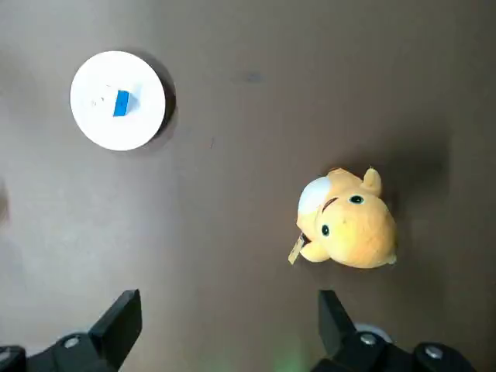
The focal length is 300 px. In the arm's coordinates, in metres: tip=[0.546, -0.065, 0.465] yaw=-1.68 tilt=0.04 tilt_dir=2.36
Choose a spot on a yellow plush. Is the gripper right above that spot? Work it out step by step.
Yellow plush: at (349, 221)
Spot straight below the gripper: (251, 180)
Gap right in the image ~ 0.133 m
Gap up in the image ~ -0.027 m
Image right, in the arm's axes = (cos(yaw), sin(yaw)) = (cos(-1.68), sin(-1.68)) = (-0.109, -0.994)
Image up, in the arm's axes = (-sin(yaw), cos(yaw)) = (0.994, -0.109)
Move = gap right * image right + gap up * image up = 0.133 * (-0.109, -0.994) + (-0.027) * (0.994, -0.109) = (-0.041, -0.129) m
Target = tip + move = (0.546, -0.065) + (-0.041, -0.129) = (0.505, -0.194) m
Length of the move = sqrt((-0.041)**2 + (-0.129)**2) = 0.135 m
Lined up (within 0.02 m)? 0.135 >= 0.02, so no
